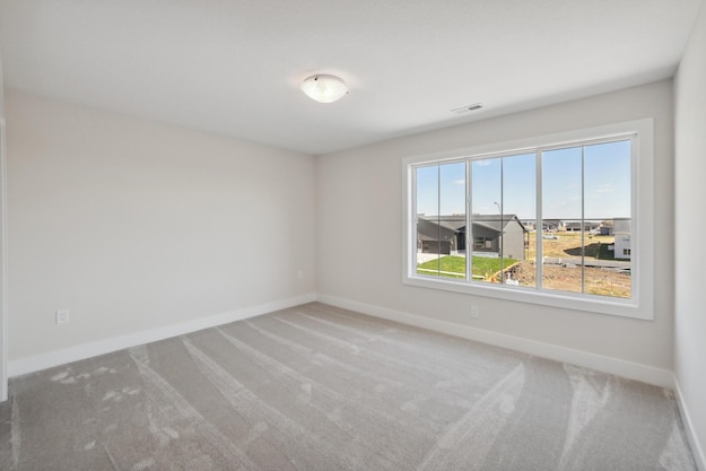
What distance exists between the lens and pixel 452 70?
237cm

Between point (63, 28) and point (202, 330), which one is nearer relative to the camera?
point (63, 28)

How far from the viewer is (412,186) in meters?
4.24

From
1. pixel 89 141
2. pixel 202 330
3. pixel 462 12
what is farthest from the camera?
pixel 202 330

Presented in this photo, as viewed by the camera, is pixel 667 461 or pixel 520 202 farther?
pixel 520 202

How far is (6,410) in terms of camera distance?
7.11ft

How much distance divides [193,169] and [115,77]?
1.46 m

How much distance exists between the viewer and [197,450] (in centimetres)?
182

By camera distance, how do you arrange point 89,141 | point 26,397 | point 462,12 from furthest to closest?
point 89,141
point 26,397
point 462,12

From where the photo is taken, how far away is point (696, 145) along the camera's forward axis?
182cm

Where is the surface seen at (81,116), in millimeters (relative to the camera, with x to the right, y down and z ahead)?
(-2627, -1148, 3034)

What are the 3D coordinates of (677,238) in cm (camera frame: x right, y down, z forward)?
(242, 3, 237)

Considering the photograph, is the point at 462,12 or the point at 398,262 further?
the point at 398,262

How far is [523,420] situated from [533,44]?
2.46 m

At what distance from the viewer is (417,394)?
7.96ft

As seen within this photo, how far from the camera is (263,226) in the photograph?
15.0 ft

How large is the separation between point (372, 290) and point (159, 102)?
334cm

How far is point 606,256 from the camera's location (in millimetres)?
2896

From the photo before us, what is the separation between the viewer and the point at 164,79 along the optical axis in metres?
2.49

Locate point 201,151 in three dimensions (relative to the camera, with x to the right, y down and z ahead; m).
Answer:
(-1.87, -1.03, 3.88)

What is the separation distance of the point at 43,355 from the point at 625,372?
5.09 meters

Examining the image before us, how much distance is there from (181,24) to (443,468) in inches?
114

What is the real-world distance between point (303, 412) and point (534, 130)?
3.28 m
